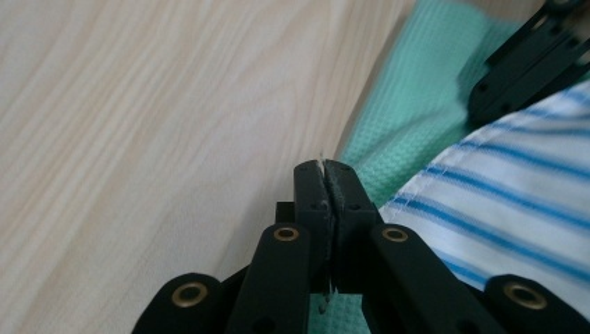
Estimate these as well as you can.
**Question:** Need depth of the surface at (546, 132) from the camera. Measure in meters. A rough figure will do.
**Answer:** 0.12 meters

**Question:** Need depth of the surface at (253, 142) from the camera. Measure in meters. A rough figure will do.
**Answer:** 0.13 meters

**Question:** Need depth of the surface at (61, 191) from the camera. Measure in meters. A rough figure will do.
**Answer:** 0.13 meters

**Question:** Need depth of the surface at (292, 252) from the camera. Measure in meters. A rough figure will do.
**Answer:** 0.06 meters

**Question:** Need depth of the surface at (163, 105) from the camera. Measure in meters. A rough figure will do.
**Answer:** 0.14 meters

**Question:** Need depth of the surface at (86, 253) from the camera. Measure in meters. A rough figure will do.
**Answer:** 0.12 meters

